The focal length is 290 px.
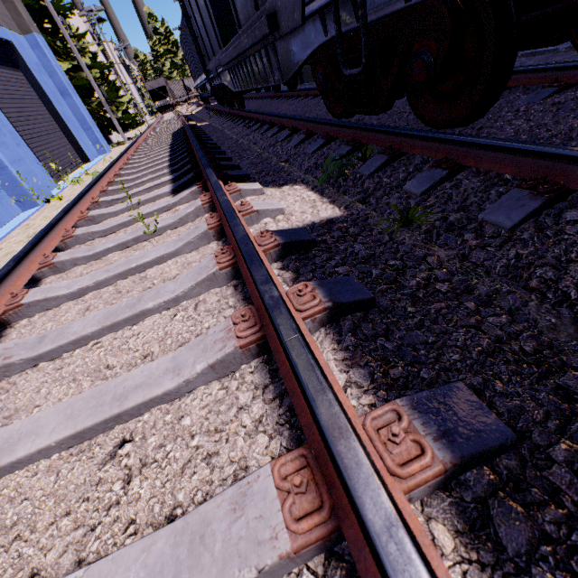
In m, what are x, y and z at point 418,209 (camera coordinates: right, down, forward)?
(0.95, -0.58, 2.12)

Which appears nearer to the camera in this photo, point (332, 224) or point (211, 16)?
point (332, 224)

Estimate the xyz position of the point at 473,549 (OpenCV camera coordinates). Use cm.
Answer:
(47, 66, 73)

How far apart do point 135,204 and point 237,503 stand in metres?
4.50

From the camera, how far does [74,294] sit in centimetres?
249

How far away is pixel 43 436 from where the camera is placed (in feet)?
4.28

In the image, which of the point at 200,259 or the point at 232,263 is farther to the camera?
the point at 200,259

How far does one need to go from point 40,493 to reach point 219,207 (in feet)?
7.69

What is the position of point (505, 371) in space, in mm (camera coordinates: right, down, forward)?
(821, 314, 1097)

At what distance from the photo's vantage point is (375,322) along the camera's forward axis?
1.41 metres

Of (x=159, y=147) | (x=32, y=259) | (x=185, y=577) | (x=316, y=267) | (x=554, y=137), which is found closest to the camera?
(x=185, y=577)

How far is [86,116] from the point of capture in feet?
47.6

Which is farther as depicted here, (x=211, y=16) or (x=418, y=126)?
(x=211, y=16)

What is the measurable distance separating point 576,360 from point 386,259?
1009mm

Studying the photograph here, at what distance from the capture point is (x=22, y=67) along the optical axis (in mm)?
11578

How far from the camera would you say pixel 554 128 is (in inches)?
97.3

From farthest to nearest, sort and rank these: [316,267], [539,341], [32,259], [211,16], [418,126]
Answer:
[211,16]
[418,126]
[32,259]
[316,267]
[539,341]

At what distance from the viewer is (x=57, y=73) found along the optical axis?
1340 centimetres

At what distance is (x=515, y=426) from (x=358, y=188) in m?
2.41

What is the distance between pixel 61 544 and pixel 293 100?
37.5 ft

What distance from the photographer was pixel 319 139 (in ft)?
14.0

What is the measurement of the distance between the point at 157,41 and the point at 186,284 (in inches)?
3560

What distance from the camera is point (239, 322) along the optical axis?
140 cm
